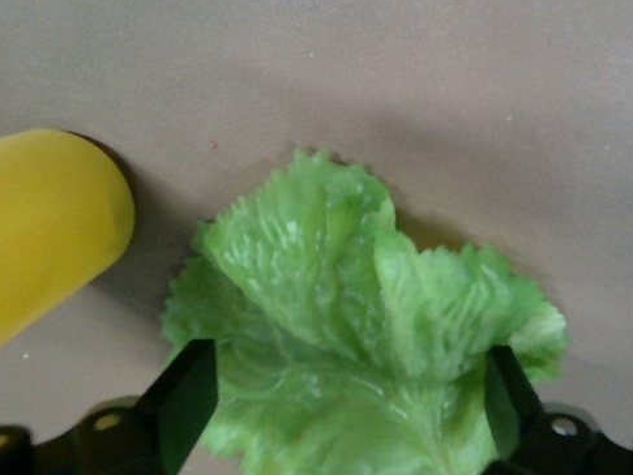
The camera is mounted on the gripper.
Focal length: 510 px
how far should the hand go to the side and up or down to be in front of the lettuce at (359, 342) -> Shift it 0.3 centimetres to the right and 1.7 centimetres up.
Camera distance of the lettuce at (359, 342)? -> I'd estimate 13.7 centimetres.
